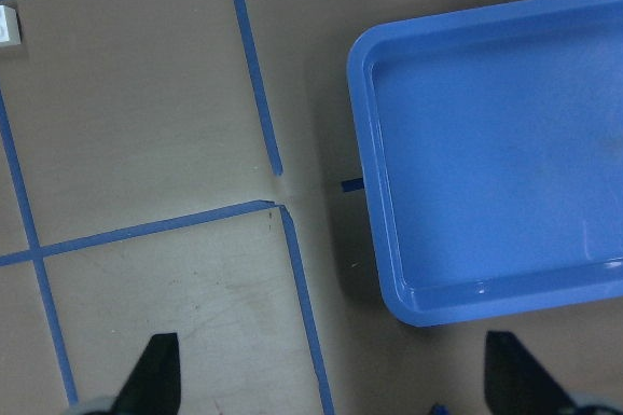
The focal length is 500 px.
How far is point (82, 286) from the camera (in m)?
0.477
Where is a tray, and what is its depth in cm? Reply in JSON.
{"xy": [495, 113], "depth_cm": 45.7}
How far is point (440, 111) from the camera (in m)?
0.458
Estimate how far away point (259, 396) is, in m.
0.481
